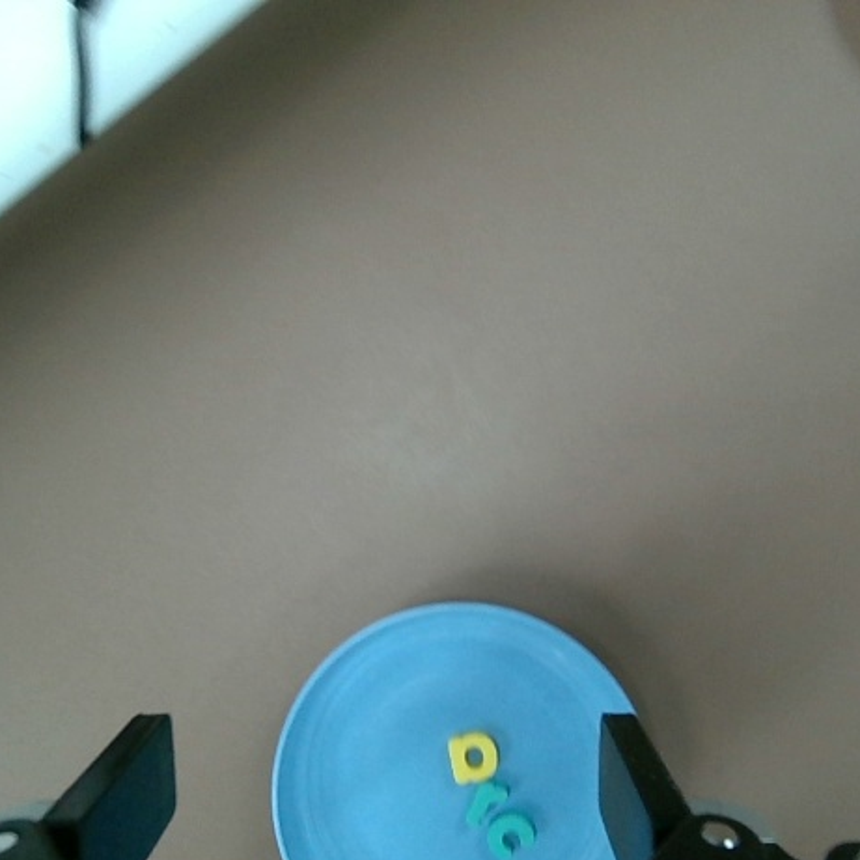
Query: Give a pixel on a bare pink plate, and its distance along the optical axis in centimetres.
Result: I don't see the bare pink plate anywhere in the frame.
